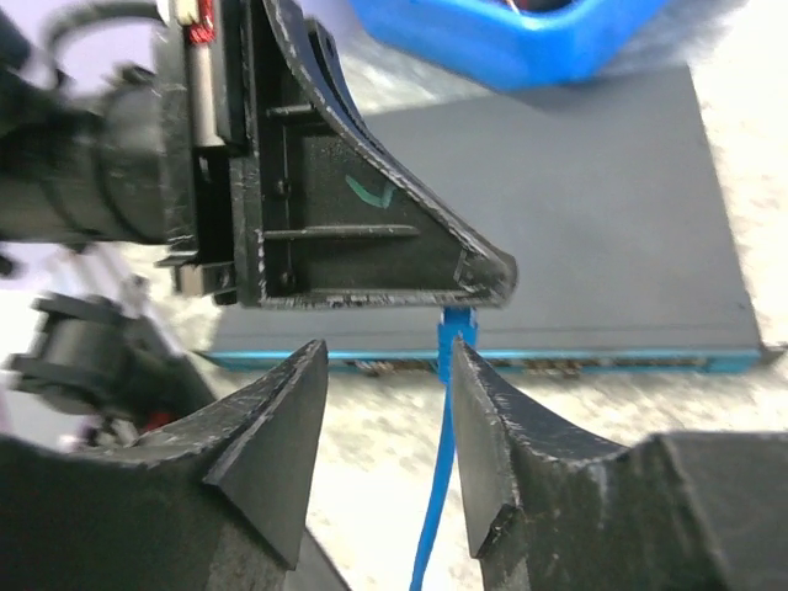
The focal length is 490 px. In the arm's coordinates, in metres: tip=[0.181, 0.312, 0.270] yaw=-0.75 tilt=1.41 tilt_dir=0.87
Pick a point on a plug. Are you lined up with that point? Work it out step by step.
Plug: pixel (458, 324)
Where the gripper would land if it went straight down: (491, 473)
Offset right in the picture ~ 0.020 m (as if seen from straight overhead; perspective puts the point's pixel left of the landing spot)
Offset up in the picture ~ 0.016 m
Picture right, in the arm's axes = (cos(yaw), sin(yaw)) = (cos(-0.75), sin(-0.75)) = (0.732, -0.682)
Picture up, in the arm's axes = (-sin(yaw), cos(yaw)) = (0.682, 0.732)
Move = offset right * picture right + offset up * picture up = 0.020 * (0.732, -0.682) + 0.016 * (0.682, 0.732) = (0.026, -0.002) m
Target = tip + move = (0.181, 0.312) + (0.026, -0.002) = (0.207, 0.310) m
Distance to move = sqrt(0.026**2 + (-0.002)**2) = 0.026 m
Lined up (within 0.02 m)? 0.026 >= 0.02, so no
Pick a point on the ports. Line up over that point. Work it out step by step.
Ports: pixel (517, 363)
Where the gripper would land if it went straight down: (491, 473)
Offset right in the picture ~ 0.026 m
Offset up in the picture ~ 0.083 m
Picture right, in the arm's axes = (cos(yaw), sin(yaw)) = (cos(-0.75), sin(-0.75)) = (0.732, -0.682)
Picture up, in the arm's axes = (-sin(yaw), cos(yaw)) = (0.682, 0.732)
Move = offset right * picture right + offset up * picture up = 0.026 * (0.732, -0.682) + 0.083 * (0.682, 0.732) = (0.076, 0.043) m
Target = tip + move = (0.181, 0.312) + (0.076, 0.043) = (0.257, 0.355) m
Distance to move = sqrt(0.076**2 + 0.043**2) = 0.087 m
Lined up already (within 0.02 m)? 0.087 >= 0.02, so no
